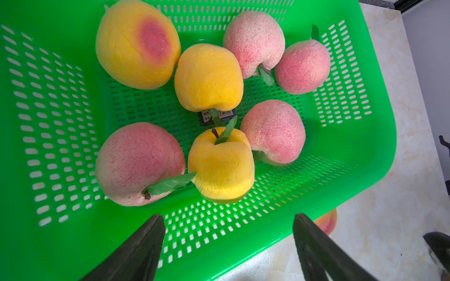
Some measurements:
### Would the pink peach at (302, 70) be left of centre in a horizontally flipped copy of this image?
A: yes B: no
A: yes

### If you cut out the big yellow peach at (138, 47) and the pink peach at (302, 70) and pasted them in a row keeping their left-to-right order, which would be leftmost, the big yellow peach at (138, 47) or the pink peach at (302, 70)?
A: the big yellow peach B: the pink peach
A: the big yellow peach

